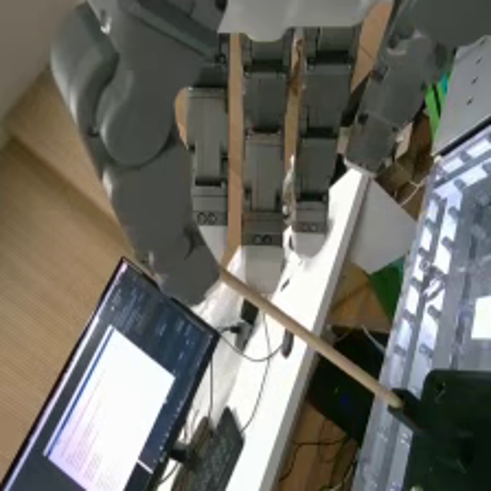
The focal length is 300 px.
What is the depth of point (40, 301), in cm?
224.7
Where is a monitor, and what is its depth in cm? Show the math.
Pixel: (112, 417)
Edge pixels: (63, 373), (178, 436)
Size in pixels = sqrt((178 - 63)**2 + (436 - 373)**2) = 131 px
Physical size ~ 32.5 cm
Depth = focal length * physical size / size in pixels = 300 * 32.5 / 131 = 74.4 cm
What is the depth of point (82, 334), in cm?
79.7
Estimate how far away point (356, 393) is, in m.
0.780
